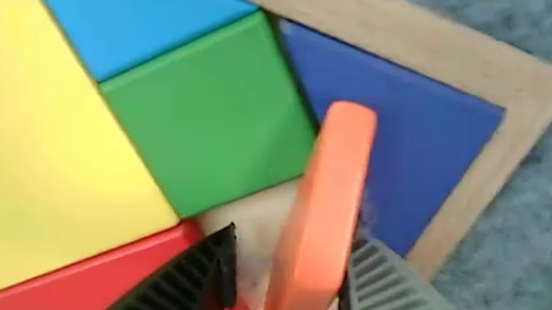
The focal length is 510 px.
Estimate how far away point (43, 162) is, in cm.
10.9
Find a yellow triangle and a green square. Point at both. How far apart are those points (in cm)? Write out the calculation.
Yellow triangle: pixel (54, 189), depth ~ 11.3 cm
Green square: pixel (213, 117), depth ~ 10.1 cm
Difference across the image ~ 3.9 cm
Depth difference = 11.3 - 10.1 = 1.2 cm
Total distance = sqrt(difference across the image**2 + depth difference**2) = sqrt(3.9**2 + 1.2**2) = 4.1 cm
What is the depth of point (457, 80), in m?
0.096
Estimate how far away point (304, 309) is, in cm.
9.7
